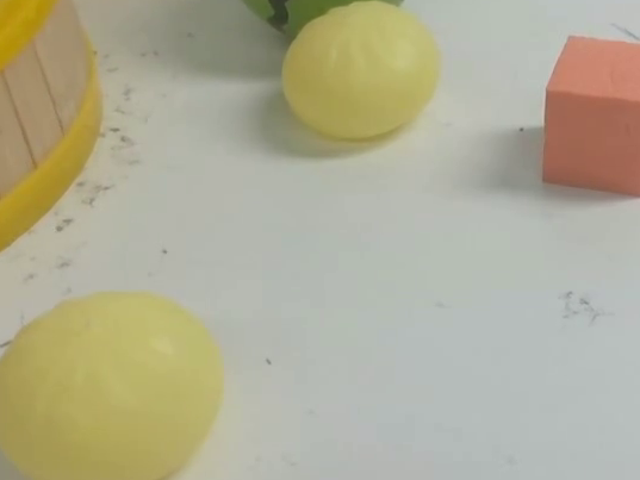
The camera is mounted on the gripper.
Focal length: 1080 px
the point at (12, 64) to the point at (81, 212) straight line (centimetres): 5
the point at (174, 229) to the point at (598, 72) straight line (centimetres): 14
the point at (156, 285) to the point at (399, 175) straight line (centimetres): 9
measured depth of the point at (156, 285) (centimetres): 33
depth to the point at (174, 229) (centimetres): 35
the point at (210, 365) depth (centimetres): 27
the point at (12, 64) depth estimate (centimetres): 33
